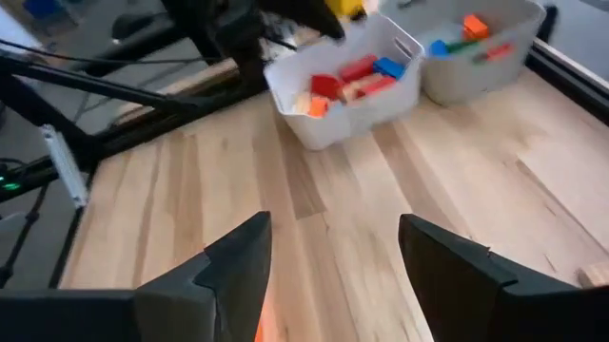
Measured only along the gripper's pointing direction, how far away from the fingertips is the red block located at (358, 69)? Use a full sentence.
The approach depth from the fingertips to the red block located at (358, 69) is about 41.1 centimeters.
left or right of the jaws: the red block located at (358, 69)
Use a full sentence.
From the hand's current position, the red block located at (358, 69) is to the right.
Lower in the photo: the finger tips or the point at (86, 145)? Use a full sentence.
The finger tips are lower in the photo.
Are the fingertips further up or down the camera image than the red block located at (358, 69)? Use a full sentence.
The fingertips are further down in the camera image.
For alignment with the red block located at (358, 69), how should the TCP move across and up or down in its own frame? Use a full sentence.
To line the gripper up with the red block located at (358, 69) in its own frame, it should move 6.6 centimeters right and 3.8 centimeters up.
